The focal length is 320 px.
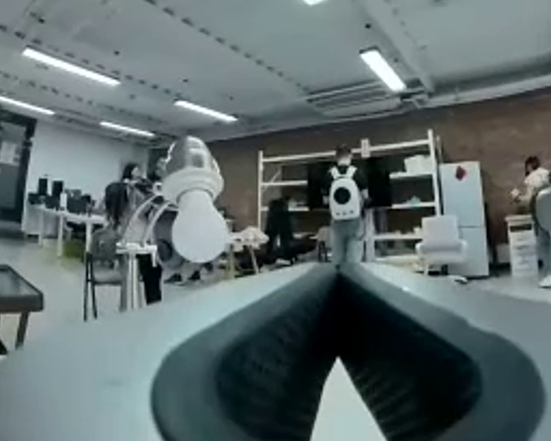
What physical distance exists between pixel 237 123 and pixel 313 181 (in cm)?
190.2

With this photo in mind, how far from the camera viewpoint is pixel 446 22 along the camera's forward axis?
248.3cm

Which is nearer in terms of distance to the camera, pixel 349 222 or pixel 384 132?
pixel 349 222

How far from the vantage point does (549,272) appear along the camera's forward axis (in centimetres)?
296.2

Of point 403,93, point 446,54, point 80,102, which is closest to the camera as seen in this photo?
point 446,54

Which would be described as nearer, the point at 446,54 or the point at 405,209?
the point at 446,54

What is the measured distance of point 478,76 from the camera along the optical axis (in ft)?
12.176

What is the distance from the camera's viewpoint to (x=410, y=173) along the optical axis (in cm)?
409.6

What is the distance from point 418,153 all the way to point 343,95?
54.36 inches

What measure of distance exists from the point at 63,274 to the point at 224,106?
10.903 ft

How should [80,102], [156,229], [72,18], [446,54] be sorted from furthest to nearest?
1. [80,102]
2. [446,54]
3. [72,18]
4. [156,229]

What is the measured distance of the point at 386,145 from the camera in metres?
4.459

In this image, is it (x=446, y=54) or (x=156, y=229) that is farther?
(x=446, y=54)

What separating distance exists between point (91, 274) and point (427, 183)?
384.8cm

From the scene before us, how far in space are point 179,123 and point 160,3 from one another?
300.5 cm

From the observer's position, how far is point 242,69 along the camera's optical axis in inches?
152.49

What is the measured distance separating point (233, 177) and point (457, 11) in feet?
15.290

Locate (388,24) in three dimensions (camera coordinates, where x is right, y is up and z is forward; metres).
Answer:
(1.013, 1.722, 2.419)

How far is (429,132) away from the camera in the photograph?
3.884m

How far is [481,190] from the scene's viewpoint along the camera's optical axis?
356.9cm

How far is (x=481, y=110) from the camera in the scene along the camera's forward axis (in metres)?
3.851

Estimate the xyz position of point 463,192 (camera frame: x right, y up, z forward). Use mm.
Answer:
(2319, 223, 3692)

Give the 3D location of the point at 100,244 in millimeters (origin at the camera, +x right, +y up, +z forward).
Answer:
(-1425, -258, 2679)
